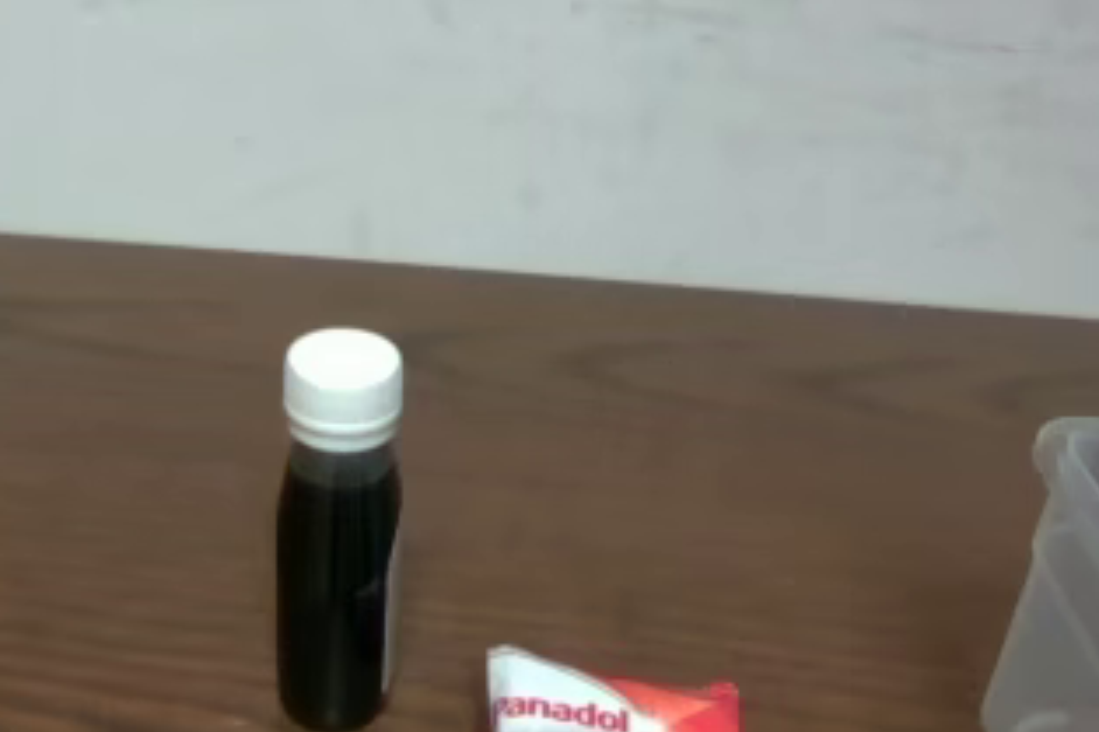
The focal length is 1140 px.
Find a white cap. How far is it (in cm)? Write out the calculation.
Location: (344, 362)
Edges: (343, 330), (343, 450)
Span in the image = 450 - 330 = 120 px
Actual span: about 3.0 cm
Distance = focal length * actual span / span in the image = 1140 * 3.0 / 120 = 28.5 cm
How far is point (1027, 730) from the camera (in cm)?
31.4
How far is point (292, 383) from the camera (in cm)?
28.0
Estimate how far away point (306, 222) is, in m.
0.589
